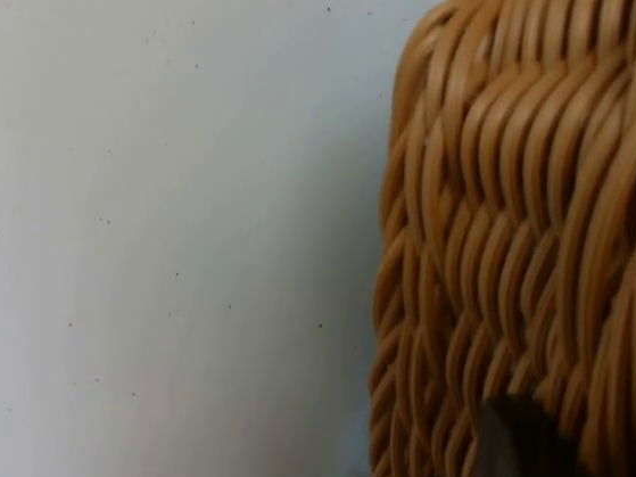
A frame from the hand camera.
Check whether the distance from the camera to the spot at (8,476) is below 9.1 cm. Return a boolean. false
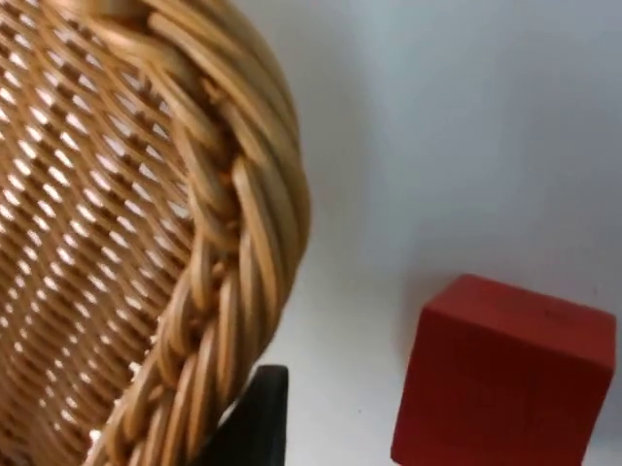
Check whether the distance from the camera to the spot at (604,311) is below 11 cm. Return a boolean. false
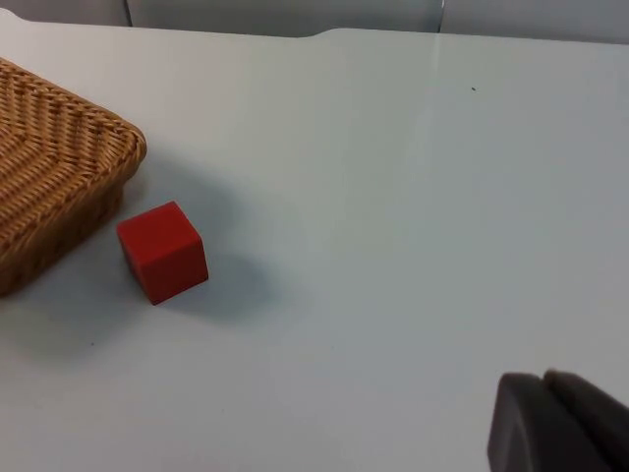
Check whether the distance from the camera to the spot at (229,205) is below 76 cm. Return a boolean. true
